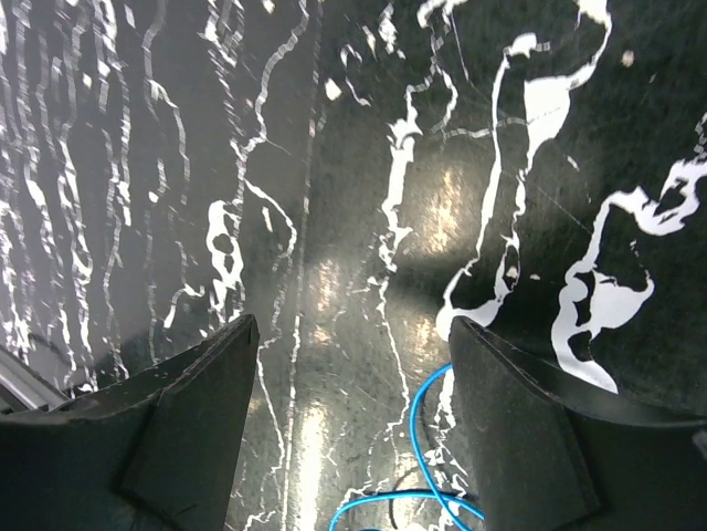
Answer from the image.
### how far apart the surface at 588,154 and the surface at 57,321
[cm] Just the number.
39.7

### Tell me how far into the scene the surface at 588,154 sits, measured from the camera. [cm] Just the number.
12.5

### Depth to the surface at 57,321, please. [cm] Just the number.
35.4

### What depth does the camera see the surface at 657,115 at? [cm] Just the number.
11.4

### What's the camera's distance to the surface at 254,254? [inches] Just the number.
8.3

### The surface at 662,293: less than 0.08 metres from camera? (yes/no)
no

